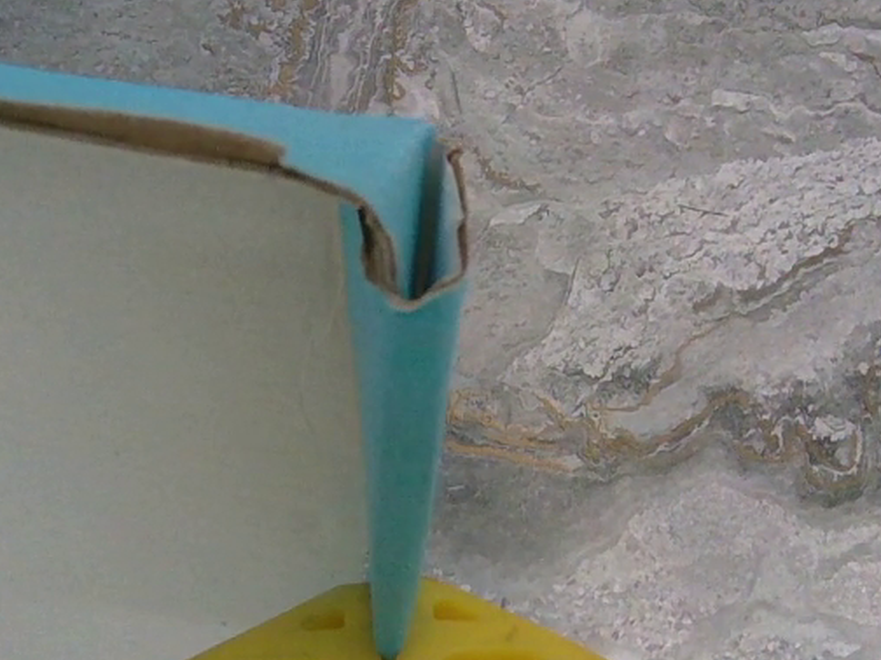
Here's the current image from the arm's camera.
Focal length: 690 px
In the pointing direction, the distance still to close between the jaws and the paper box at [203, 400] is 0.064 m.
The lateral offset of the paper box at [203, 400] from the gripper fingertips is 0.040 m to the left.
